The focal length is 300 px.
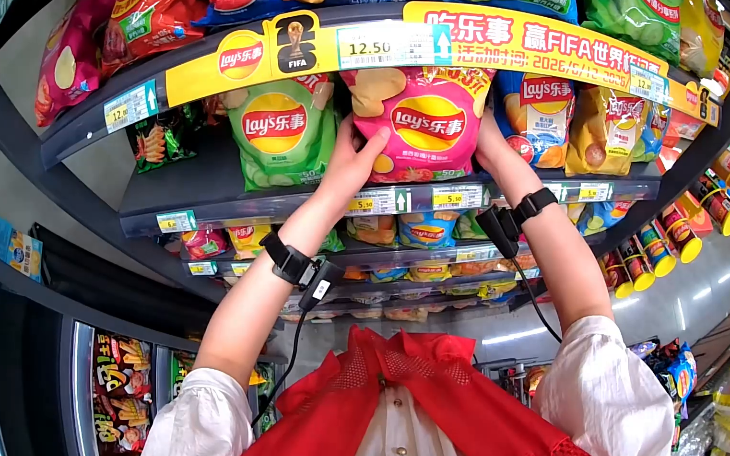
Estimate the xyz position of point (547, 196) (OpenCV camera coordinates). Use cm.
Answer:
(22.5, -4.0, 31.3)

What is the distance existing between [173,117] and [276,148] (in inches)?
11.53

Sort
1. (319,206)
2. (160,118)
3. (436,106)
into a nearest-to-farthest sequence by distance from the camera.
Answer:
(436,106), (319,206), (160,118)

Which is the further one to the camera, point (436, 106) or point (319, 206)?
point (319, 206)

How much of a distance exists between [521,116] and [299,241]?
326 millimetres

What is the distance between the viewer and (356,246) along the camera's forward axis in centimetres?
64.6

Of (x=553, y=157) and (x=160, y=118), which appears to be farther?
(x=160, y=118)

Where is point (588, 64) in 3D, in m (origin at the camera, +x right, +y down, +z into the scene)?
(0.220, -0.165, 0.197)

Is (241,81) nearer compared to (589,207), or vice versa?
(241,81)

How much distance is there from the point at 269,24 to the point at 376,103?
13.2cm

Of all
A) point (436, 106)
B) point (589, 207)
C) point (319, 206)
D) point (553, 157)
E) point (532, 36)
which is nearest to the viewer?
point (532, 36)

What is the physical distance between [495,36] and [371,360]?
430mm

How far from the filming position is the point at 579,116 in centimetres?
34.6

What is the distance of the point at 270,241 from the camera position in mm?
316

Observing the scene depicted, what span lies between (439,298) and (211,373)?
3.228 feet

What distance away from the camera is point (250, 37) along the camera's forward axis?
8.07 inches

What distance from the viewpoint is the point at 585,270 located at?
0.822 ft

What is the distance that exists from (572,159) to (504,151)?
17.1 centimetres

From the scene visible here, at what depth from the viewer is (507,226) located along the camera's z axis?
327 mm

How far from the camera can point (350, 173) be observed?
317mm

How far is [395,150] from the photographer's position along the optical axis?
0.34 metres

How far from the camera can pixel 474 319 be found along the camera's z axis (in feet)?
4.56

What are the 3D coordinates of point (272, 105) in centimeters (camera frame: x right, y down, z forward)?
(-10.8, -14.1, 30.9)
